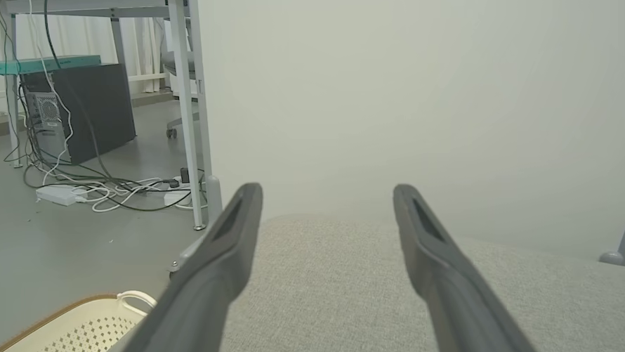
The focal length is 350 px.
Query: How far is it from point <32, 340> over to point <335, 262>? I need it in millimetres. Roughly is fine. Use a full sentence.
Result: The 3D distance between point <32, 340> and point <335, 262> comes to 544 millimeters.
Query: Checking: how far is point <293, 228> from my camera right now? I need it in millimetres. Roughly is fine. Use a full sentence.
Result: The image puts point <293, 228> at a depth of 500 millimeters.
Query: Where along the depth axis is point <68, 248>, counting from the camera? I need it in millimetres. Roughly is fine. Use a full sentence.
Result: In camera coordinates, point <68, 248> has a depth of 1081 millimeters.
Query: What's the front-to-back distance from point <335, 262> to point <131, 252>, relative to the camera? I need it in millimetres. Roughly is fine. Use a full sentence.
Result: Point <131, 252> sits deeper in the scene than point <335, 262>, by 649 millimeters.
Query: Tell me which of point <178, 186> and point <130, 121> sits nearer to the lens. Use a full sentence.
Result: Looking at point <178, 186> and point <130, 121>, what sits nearer the lens is point <178, 186>.
